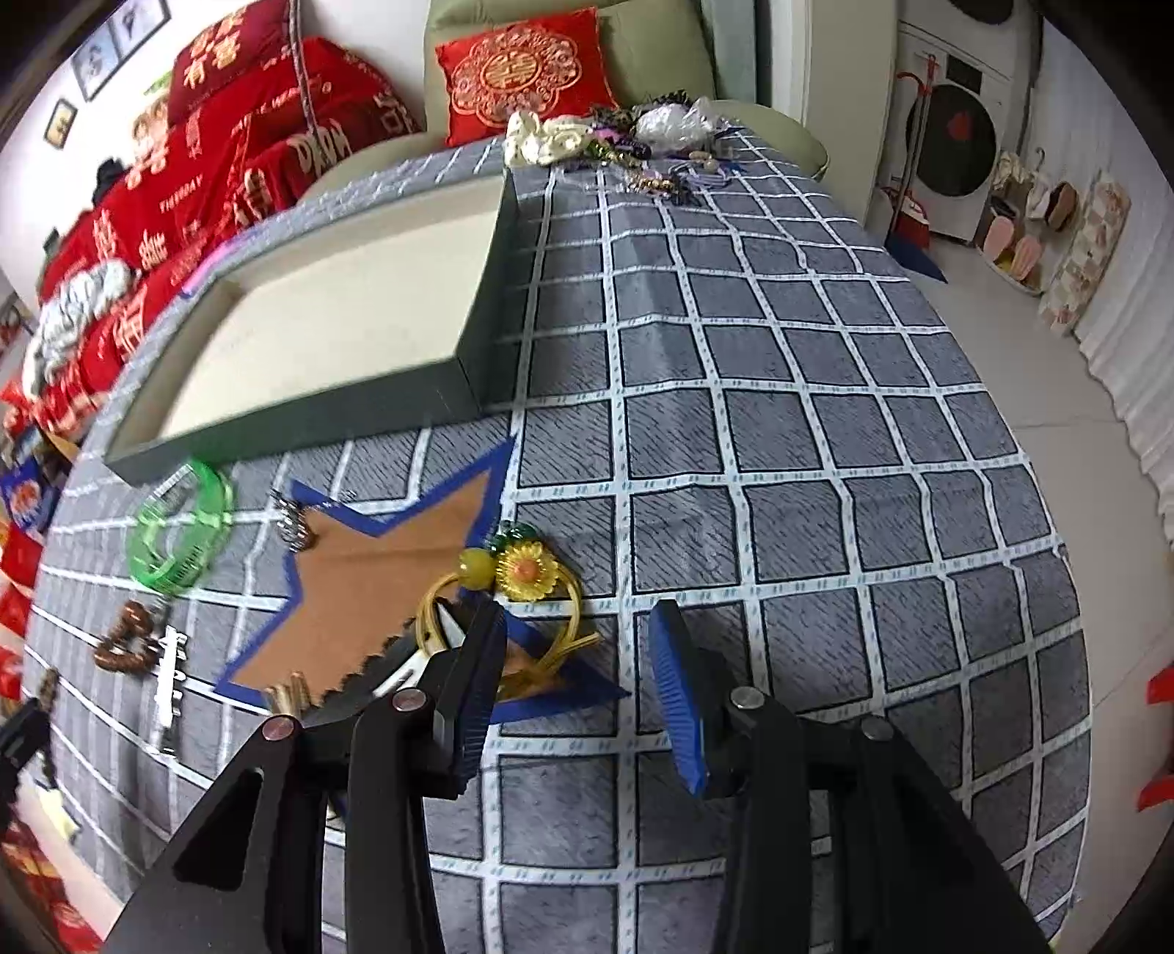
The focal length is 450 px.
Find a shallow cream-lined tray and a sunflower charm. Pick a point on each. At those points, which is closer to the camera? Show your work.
Shallow cream-lined tray: at (360, 326), depth ~ 22.4 cm
Sunflower charm: at (527, 568), depth ~ 13.9 cm
Compare the depths: 13.9 < 22.4
Closer to the camera: sunflower charm
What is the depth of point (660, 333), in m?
0.188
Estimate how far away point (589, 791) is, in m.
0.108
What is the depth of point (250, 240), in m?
0.412
